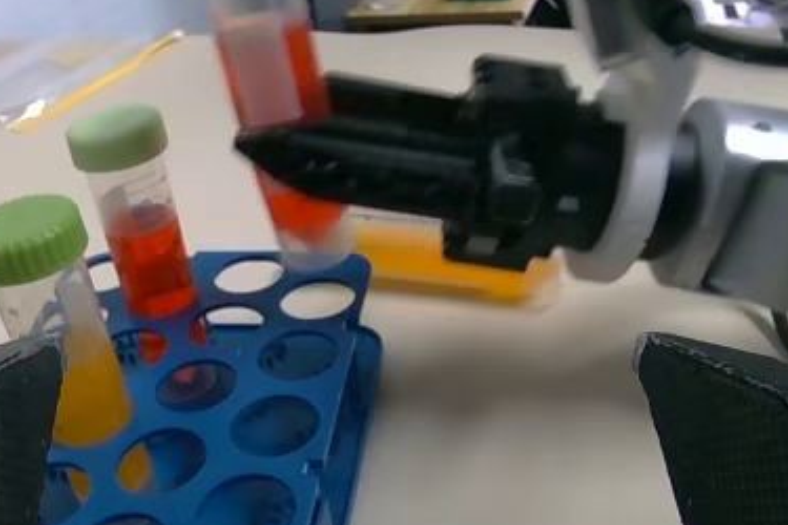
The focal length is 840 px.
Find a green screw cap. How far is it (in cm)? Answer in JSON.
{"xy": [116, 139], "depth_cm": 28.1}
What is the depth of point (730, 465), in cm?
8.2
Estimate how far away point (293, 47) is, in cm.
24.5
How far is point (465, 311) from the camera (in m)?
0.367
